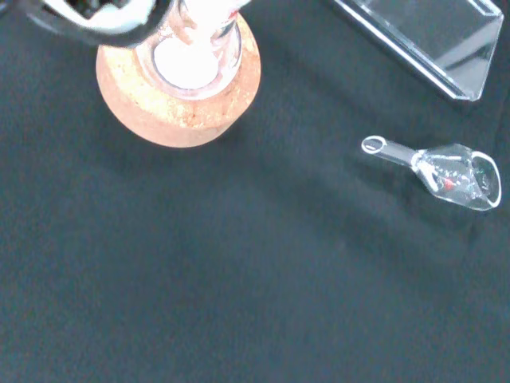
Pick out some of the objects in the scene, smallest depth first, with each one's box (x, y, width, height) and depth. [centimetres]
1. round cork stand: [96, 15, 165, 133]; 22.4 cm
2. clear glass flask: [135, 0, 114, 100]; 22.5 cm
3. clear glass flask: [361, 136, 140, 75]; 30.5 cm
4. clear plastic tray: [334, 0, 170, 101]; 36.1 cm

